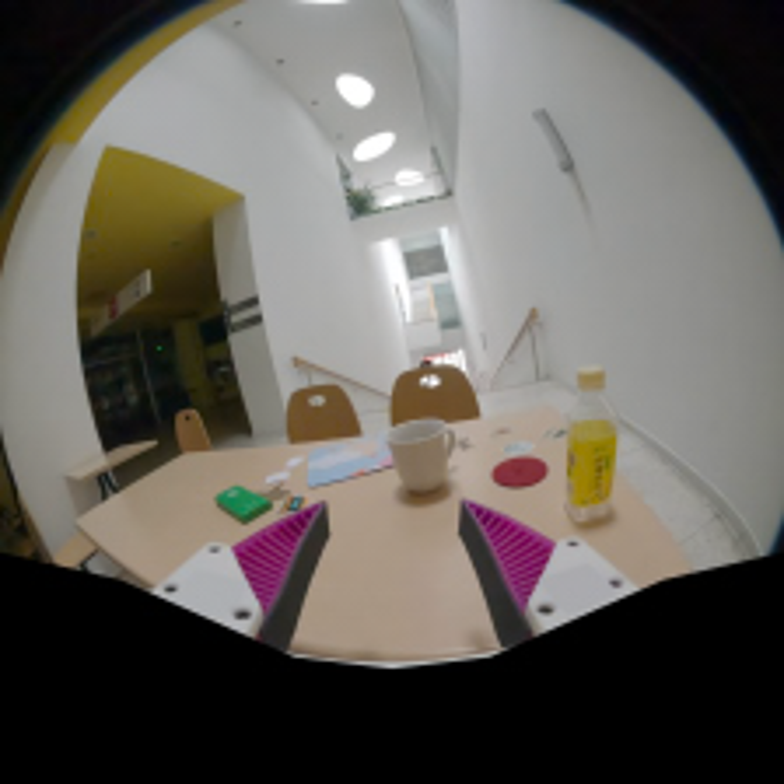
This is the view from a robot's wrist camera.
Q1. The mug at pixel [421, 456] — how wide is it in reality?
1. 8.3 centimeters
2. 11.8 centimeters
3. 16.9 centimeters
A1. 1.

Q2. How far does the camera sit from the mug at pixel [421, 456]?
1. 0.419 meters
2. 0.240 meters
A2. 1.

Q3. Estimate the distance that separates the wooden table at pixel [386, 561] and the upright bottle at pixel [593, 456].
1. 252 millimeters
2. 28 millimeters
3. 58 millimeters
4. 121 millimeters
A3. 1.

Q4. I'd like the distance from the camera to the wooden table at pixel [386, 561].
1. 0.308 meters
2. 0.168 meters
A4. 1.

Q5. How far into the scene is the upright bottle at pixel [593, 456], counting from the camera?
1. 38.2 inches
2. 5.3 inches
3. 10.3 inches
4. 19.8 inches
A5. 3.

